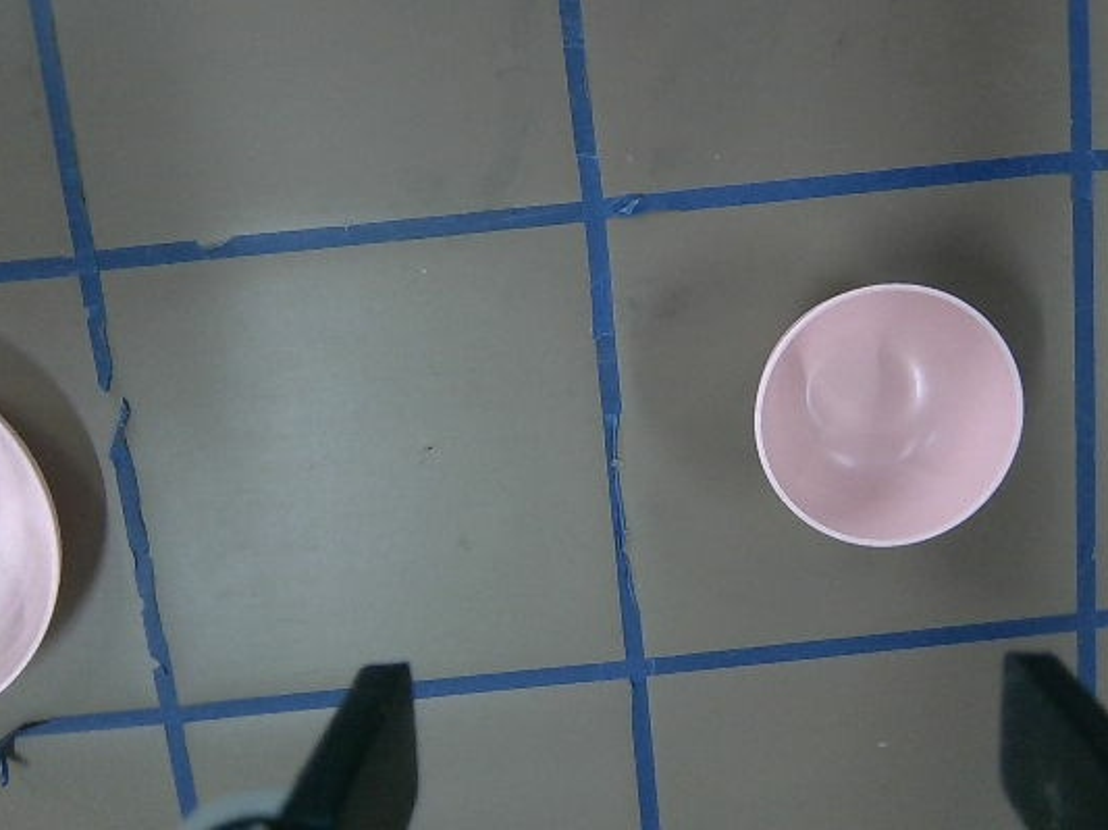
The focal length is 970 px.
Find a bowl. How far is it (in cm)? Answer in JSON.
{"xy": [890, 415], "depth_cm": 47.6}
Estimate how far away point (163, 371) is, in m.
0.470
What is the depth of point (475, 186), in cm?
45.8
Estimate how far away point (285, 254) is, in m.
0.461
